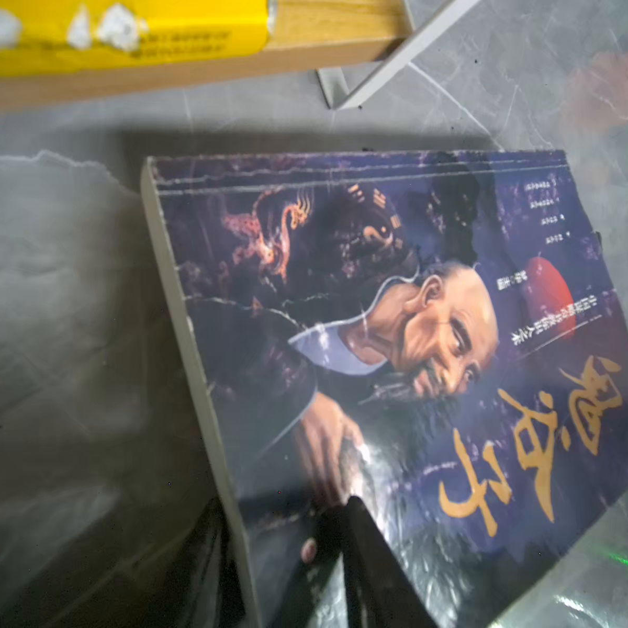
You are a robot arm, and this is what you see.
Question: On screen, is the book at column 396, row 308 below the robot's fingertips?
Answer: No

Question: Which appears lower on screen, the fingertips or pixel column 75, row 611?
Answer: Pixel column 75, row 611

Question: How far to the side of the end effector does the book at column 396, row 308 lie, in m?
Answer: Right by 0.034 m

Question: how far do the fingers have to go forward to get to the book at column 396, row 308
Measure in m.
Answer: Approximately 0.039 m

